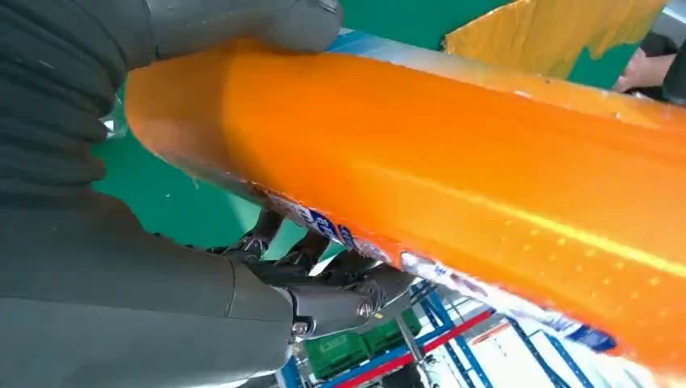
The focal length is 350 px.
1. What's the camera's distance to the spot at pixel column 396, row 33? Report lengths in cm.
41 cm
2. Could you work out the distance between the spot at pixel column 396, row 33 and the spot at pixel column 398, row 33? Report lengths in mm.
2 mm
